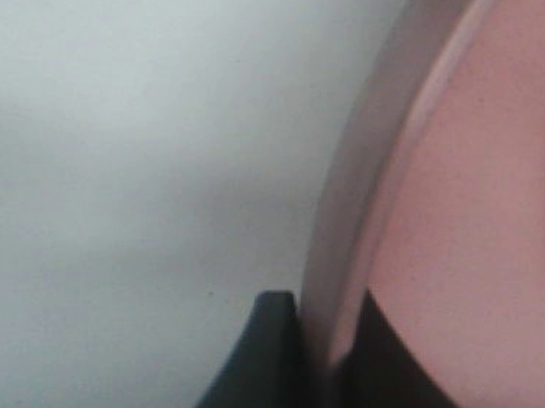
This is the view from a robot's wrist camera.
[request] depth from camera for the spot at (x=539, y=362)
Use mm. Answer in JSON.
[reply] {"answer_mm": 139}
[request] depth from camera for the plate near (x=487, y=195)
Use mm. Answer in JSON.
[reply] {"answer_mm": 124}
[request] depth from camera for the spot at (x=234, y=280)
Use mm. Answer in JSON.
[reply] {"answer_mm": 218}
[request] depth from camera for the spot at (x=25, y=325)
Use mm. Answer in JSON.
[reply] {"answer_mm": 193}
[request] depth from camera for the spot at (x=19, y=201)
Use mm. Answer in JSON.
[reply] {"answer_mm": 183}
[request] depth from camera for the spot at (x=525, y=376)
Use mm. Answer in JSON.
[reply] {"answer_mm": 139}
